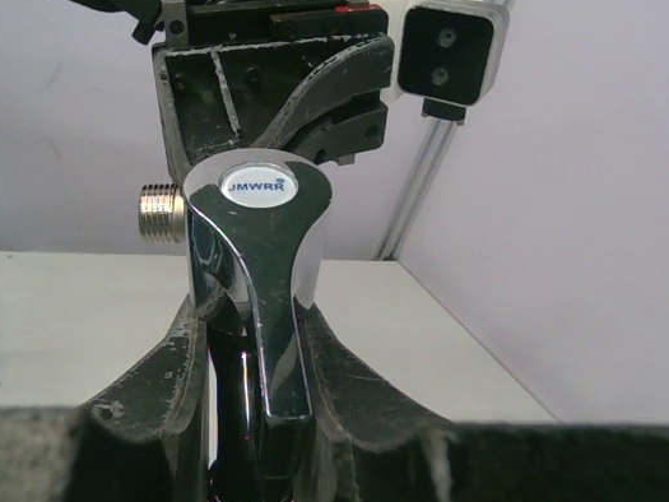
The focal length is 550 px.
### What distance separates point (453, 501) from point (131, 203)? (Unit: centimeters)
79.6

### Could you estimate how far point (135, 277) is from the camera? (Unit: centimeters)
69.6

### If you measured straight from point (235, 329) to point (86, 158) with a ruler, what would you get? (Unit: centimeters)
68.2

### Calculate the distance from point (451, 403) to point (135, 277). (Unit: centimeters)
43.2

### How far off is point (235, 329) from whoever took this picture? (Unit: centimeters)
11.0

